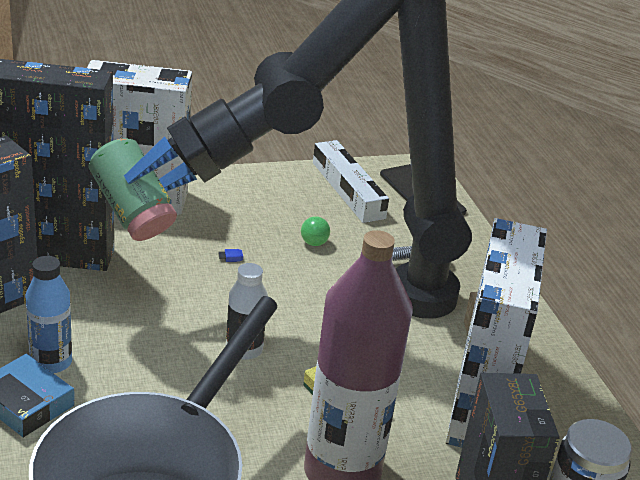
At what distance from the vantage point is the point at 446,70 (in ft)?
4.144

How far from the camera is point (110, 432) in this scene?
1.127 metres

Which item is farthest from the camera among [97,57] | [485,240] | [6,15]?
[97,57]

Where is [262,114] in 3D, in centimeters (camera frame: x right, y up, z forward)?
(-6.8, 14.8, 127.0)

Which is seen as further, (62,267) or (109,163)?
(62,267)

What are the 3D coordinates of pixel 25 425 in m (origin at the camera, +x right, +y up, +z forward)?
(-0.325, -0.204, 1.191)

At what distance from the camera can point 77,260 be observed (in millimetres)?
1456

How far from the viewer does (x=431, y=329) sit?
143.1 cm

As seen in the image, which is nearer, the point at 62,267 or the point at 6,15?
the point at 62,267

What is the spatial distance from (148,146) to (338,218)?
30.5 centimetres

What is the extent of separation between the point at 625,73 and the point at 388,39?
0.981 m

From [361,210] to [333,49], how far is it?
429 millimetres

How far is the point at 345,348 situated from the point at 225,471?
18.2cm

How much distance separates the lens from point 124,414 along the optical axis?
112.0 centimetres

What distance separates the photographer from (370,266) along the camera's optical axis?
3.397ft

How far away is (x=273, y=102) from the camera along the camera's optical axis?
1.257 meters

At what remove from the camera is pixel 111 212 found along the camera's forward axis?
1.453 m
